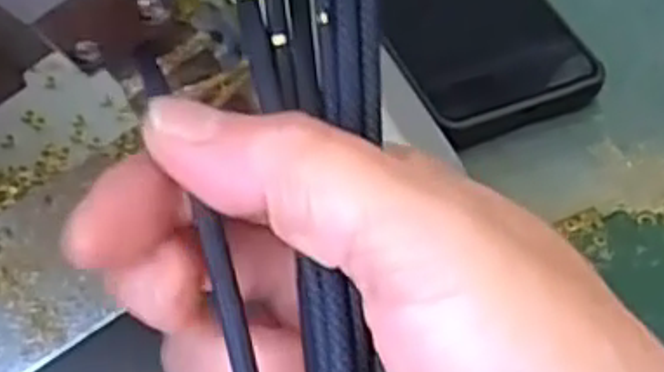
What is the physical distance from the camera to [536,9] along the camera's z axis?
421 mm

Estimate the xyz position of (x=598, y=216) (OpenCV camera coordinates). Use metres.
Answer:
(0.099, 0.011, 0.367)

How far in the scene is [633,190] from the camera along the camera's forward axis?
0.377m

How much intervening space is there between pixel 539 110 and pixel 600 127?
0.027 metres

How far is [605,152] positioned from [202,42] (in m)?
0.227

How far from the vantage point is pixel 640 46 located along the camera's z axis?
42.5cm

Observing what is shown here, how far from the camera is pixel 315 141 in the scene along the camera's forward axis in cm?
16.4

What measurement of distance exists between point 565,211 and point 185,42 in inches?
8.15

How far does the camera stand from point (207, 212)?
0.169 meters

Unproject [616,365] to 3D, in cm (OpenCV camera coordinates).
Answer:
(4.4, 2.8, 15.3)

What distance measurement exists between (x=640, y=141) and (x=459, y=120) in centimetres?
7.6

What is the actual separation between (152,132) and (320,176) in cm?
3.2

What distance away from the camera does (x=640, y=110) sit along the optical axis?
403 millimetres

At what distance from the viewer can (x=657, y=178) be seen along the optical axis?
15.03 inches

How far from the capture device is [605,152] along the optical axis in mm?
388

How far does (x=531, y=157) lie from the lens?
38.5 centimetres

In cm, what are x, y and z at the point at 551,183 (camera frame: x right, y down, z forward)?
(8.4, -0.1, 37.7)
